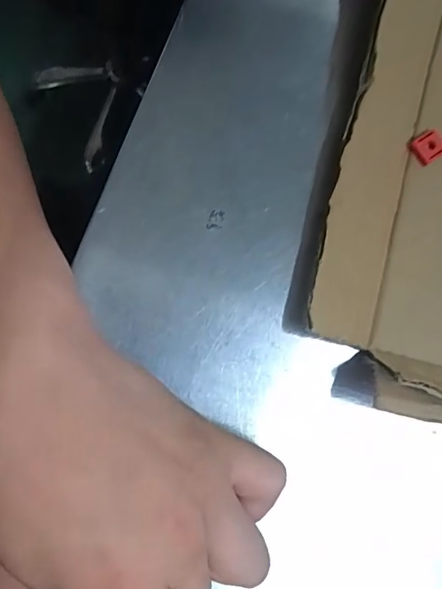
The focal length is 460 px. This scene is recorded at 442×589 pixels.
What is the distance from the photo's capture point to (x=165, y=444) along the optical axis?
0.502ft

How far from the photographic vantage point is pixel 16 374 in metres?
0.143

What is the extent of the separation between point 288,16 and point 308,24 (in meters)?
0.013

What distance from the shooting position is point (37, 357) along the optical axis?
14.8 centimetres

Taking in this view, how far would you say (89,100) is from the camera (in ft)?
1.426

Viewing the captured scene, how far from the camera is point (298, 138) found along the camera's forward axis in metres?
0.364

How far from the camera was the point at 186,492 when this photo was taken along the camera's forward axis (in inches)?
5.79

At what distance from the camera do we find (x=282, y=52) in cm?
30.0

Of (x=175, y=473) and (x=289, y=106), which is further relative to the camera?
(x=289, y=106)

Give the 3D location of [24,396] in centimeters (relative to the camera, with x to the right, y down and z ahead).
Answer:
(-6.3, 3.3, 14.1)

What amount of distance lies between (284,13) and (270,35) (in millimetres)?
16

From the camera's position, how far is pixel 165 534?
137 mm

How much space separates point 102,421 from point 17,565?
49 millimetres

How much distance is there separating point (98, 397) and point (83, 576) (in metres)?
0.053

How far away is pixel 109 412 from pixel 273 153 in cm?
28.6

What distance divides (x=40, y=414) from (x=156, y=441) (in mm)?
39

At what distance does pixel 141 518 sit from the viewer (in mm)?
135

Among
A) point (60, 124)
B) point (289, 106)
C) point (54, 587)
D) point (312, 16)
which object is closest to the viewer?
point (54, 587)

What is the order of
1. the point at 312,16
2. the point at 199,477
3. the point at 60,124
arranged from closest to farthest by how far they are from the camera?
the point at 199,477, the point at 312,16, the point at 60,124

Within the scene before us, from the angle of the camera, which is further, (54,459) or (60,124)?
(60,124)

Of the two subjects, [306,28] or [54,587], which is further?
[306,28]

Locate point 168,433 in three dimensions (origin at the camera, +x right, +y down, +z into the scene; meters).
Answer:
(-0.018, 0.049, 0.156)

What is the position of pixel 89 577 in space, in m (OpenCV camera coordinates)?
(-0.038, 0.081, 0.125)
